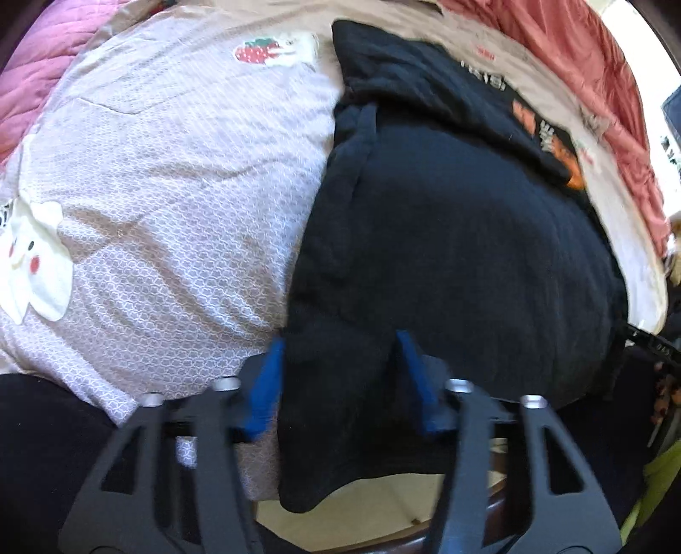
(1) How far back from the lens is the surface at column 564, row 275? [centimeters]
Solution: About 16.4 centimeters.
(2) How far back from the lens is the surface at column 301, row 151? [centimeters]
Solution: About 14.6 centimeters.
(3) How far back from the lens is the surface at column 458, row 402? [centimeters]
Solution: About 6.7 centimeters.
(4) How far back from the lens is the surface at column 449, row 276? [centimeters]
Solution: About 13.0 centimeters.
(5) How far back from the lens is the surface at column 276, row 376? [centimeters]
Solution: About 9.4 centimeters.
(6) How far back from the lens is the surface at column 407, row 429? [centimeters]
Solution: About 10.9 centimeters.
